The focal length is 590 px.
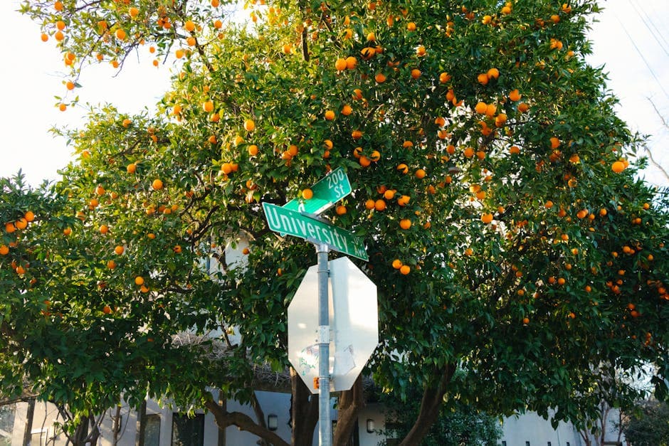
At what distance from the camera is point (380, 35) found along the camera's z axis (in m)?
6.65

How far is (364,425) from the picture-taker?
54.5 ft

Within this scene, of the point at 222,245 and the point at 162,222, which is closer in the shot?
the point at 162,222

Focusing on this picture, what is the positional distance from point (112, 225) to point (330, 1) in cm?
393

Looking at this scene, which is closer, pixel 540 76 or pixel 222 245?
pixel 540 76

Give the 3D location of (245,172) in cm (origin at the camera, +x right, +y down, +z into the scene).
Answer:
(-97, -55, 639)

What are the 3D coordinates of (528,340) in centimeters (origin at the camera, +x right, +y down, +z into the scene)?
(281, 170, 852)

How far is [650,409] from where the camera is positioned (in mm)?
26797

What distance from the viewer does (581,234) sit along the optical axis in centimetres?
822

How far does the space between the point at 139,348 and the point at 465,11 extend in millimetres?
5602

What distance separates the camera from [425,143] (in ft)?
24.9

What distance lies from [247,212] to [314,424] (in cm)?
376

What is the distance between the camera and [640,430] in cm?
2623

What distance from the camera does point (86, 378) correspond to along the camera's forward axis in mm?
6188

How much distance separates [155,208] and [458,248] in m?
4.23

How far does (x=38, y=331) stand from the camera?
6.22 metres

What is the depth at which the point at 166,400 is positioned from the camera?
13.5 meters

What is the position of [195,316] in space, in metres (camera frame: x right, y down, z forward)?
(-1.77, 1.20, 7.49)

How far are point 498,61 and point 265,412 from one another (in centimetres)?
1111

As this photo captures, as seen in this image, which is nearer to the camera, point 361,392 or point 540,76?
point 540,76

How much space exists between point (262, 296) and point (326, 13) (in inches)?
143
